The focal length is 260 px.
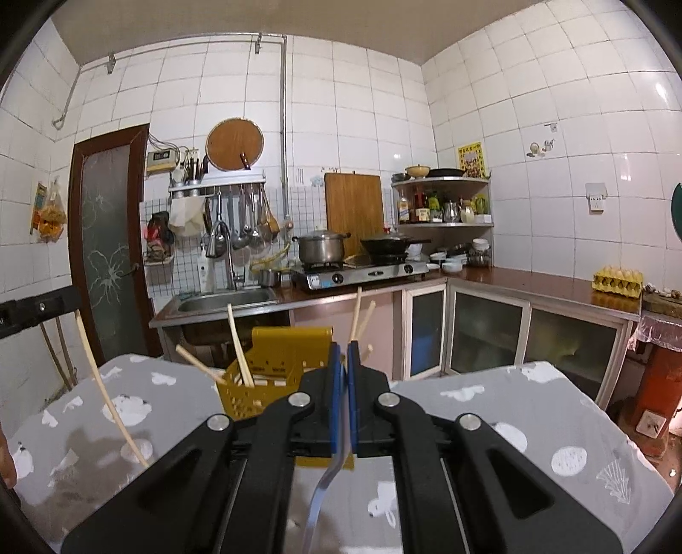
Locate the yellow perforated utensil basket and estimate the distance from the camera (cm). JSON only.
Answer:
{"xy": [273, 375], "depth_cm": 33.4}

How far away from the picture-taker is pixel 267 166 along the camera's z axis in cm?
152.8

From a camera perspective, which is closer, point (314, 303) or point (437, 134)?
point (314, 303)

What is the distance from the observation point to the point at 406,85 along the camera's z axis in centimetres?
186.9

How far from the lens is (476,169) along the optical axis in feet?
5.645

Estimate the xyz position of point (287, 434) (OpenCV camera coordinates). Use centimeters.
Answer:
(-1.5, 4.4, 6.5)

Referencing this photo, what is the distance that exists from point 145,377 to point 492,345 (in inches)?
58.57

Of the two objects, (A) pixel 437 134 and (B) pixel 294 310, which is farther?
(A) pixel 437 134

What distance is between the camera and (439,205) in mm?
1828

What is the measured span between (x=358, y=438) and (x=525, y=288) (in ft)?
4.285

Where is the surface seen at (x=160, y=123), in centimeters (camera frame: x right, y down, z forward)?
(-118.2, -102.0, 117.5)

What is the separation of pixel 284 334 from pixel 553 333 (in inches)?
46.74

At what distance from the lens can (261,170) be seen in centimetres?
151.4

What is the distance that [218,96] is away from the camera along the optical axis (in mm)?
1302

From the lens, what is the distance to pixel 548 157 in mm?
1144

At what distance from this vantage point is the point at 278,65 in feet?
4.655

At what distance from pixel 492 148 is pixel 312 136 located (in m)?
1.322

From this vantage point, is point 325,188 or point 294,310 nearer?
point 294,310

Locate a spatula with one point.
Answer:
[318, 499]
